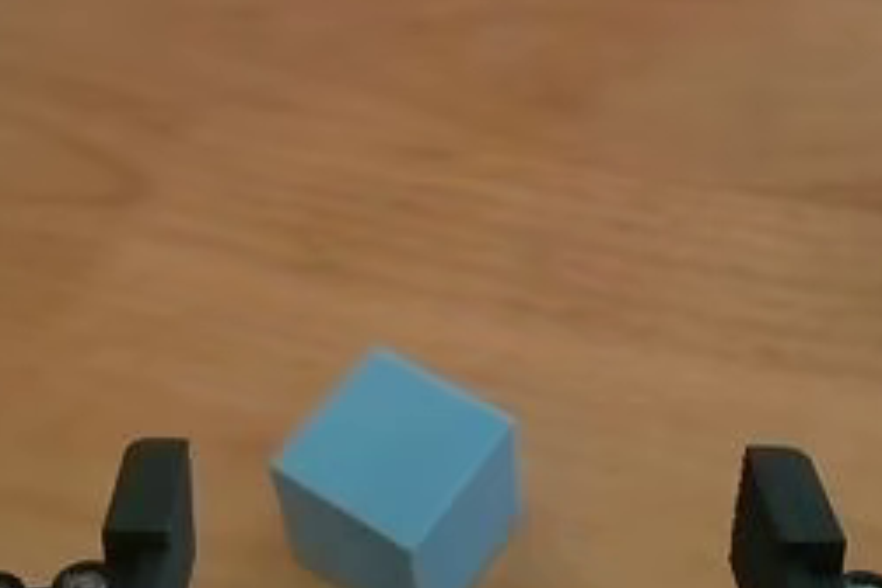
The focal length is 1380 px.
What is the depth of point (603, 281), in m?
0.288
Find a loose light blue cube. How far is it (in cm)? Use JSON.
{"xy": [400, 484], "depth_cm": 22.3}
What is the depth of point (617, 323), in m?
0.280
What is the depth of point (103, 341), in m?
0.291
